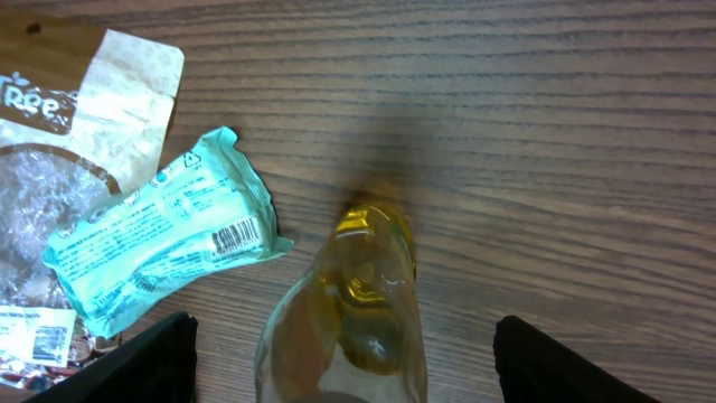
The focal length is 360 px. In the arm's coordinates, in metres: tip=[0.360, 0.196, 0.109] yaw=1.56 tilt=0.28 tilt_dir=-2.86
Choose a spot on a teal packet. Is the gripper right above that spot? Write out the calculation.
Teal packet: at (156, 246)
Where the gripper would land: (372, 228)
Gap right in the image ≈ -0.115 m
Gap up in the image ≈ -0.006 m
Image right, in the arm's axes = (cos(yaw), sin(yaw)) = (cos(1.56), sin(1.56)) = (0.011, 1.000)
Image up, in the arm's axes = (-sin(yaw), cos(yaw)) = (-1.000, 0.011)
Move = gap right × image right + gap up × image up = -0.115 × (0.011, 1.000) + (-0.006) × (-1.000, 0.011) = (0.005, -0.115) m
Target = tip + move = (0.360, 0.196) + (0.005, -0.115) = (0.365, 0.081) m
Length of the move = √(0.005² + (-0.115)²) = 0.115 m
Lined up (within 0.02 m)? 0.115 ≥ 0.02, so no
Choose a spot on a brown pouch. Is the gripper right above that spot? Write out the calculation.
Brown pouch: at (78, 101)
Where the gripper would land: (372, 228)
Gap right in the image ≈ -0.157 m
Gap up in the image ≈ 0.070 m
Image right, in the arm's axes = (cos(yaw), sin(yaw)) = (cos(1.56), sin(1.56)) = (0.011, 1.000)
Image up, in the arm's axes = (-sin(yaw), cos(yaw)) = (-1.000, 0.011)
Move = gap right × image right + gap up × image up = -0.157 × (0.011, 1.000) + 0.070 × (-1.000, 0.011) = (-0.072, -0.156) m
Target = tip + move = (0.360, 0.196) + (-0.072, -0.156) = (0.288, 0.040) m
Length of the move = √((-0.072)² + (-0.156)²) = 0.172 m
Lined up (within 0.02 m)? 0.172 ≥ 0.02, so no
